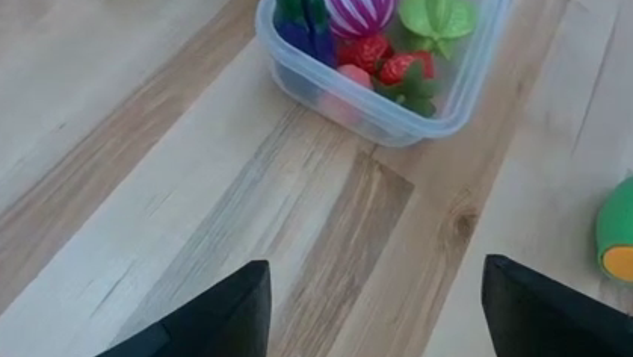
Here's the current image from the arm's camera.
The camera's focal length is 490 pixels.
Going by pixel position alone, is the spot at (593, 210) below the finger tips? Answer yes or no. No.
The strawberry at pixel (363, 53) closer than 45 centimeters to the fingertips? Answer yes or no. Yes.
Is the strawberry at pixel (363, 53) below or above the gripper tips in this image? Above.
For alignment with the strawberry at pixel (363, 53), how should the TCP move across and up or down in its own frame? Right: 0.8 centimeters and up: 3.5 centimeters.
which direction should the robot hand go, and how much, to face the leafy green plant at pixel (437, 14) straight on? Right: 5.3 centimeters and up: 5.7 centimeters.
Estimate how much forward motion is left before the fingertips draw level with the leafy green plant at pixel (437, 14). 21.5 centimeters.
